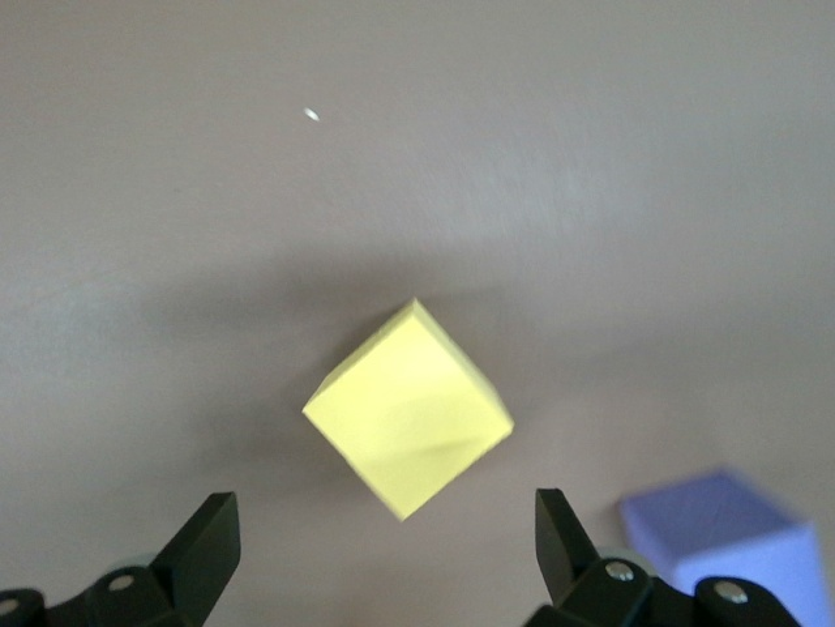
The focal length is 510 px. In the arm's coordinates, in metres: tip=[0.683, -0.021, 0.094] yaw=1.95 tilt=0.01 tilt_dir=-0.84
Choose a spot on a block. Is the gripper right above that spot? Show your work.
Block: pixel (407, 408)
Spot straight below the gripper: (394, 451)
Offset right in the picture ~ 0.005 m
Offset up in the picture ~ 0.018 m
Picture right, in the arm's axes = (cos(yaw), sin(yaw)) = (cos(1.95), sin(1.95)) = (-0.370, 0.929)
Picture up, in the arm's axes = (-sin(yaw), cos(yaw)) = (-0.929, -0.370)
Move = offset right * picture right + offset up * picture up = 0.005 * (-0.370, 0.929) + 0.018 * (-0.929, -0.370) = (-0.019, -0.002) m
Target = tip + move = (0.683, -0.021) + (-0.019, -0.002) = (0.664, -0.023) m
Length of the move = sqrt((-0.019)**2 + (-0.002)**2) = 0.019 m
Lined up (within 0.02 m)? 0.019 < 0.02, so yes
